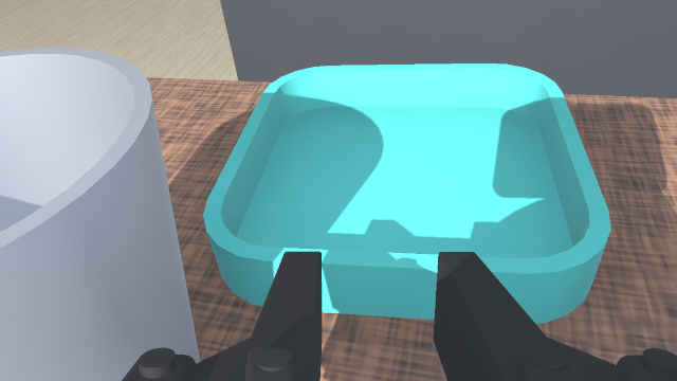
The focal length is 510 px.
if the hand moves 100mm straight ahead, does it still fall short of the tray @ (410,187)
No
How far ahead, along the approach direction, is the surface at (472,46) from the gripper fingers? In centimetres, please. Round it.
37cm
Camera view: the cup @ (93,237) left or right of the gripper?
Left
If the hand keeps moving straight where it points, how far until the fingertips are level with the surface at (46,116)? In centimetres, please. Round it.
1cm
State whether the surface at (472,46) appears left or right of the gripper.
Right
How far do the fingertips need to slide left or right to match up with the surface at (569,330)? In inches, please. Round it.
Right: 2in
